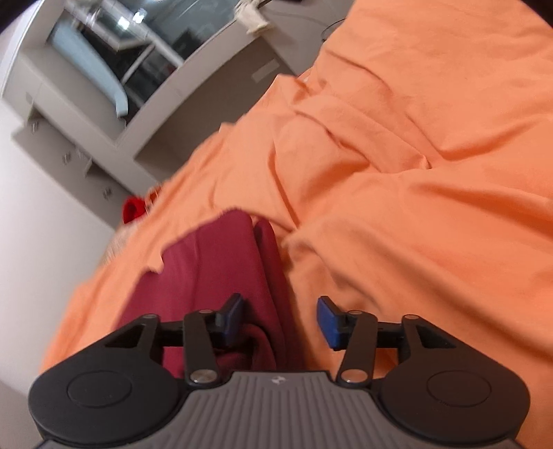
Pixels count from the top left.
estimated depth of the point at [423, 97] - 17.7 centimetres
the point at [98, 94] ↔ the point at [330, 142] distance - 256.6 centimetres
farther from camera (the point at [246, 76] vs the point at [330, 142]) - the point at [246, 76]
the point at [467, 121] to the point at [423, 97] dist - 5.1 centimetres
distance from camera to the point at [268, 292] - 17.4 centimetres
the point at [67, 295] distance from lens - 141.8 centimetres
farther of the point at [98, 94] and the point at [467, 121] - the point at [98, 94]
3D dist the point at [67, 295] to the point at [246, 76] - 228.8 centimetres
